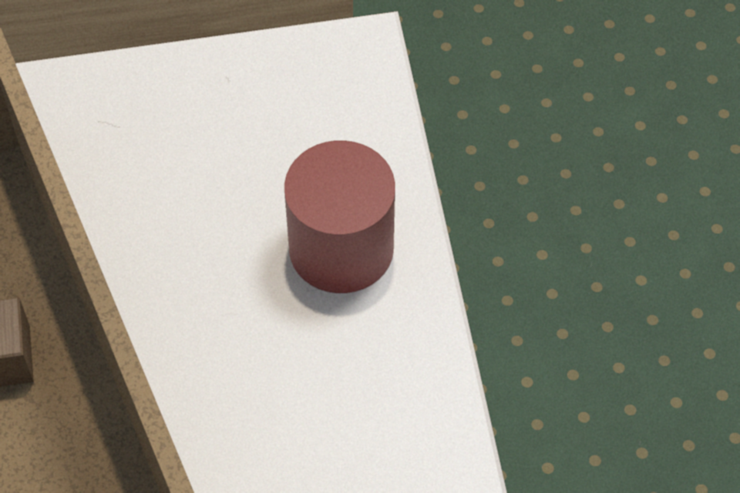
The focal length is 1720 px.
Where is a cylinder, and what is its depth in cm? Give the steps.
Position in the image: (340, 216)
Edges: (339, 140), (339, 293)
Apparent size = 293 - 140 = 153 px
Physical size ≈ 6.5 cm
Depth = focal length × physical size / apparent size = 1720 × 6.5 / 153 = 73.1 cm
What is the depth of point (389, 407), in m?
0.70
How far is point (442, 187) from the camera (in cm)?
170.0
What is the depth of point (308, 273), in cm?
71.8
